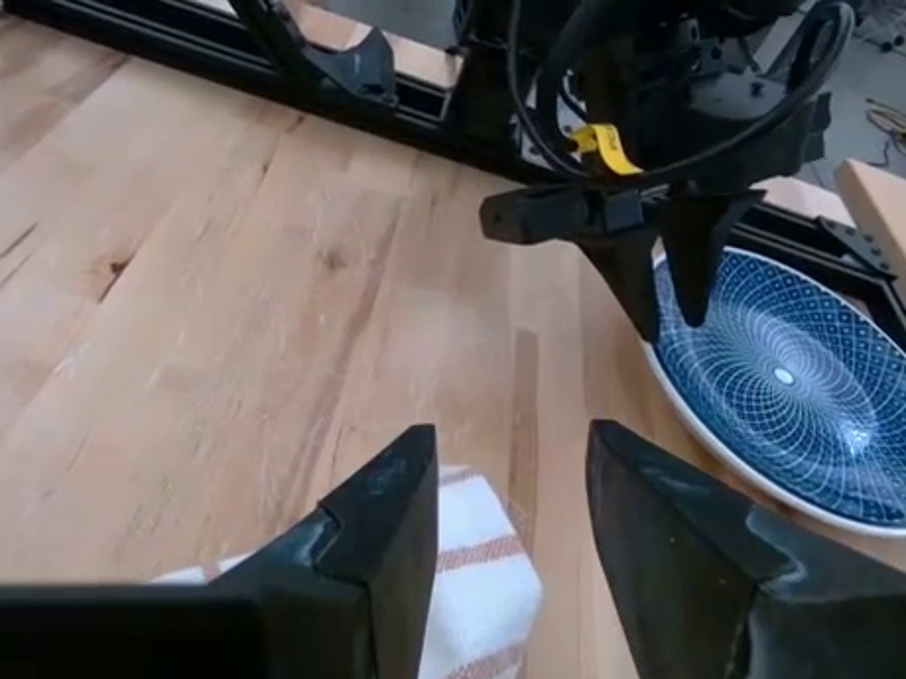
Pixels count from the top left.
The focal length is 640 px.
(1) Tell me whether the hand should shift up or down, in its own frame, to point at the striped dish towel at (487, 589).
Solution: down
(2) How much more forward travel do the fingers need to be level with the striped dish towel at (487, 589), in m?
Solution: 0.052m
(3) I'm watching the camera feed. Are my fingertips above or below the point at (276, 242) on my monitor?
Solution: below
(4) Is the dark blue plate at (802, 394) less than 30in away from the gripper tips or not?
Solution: yep
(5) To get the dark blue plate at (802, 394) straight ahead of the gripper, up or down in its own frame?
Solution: down
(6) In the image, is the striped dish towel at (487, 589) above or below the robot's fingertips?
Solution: below
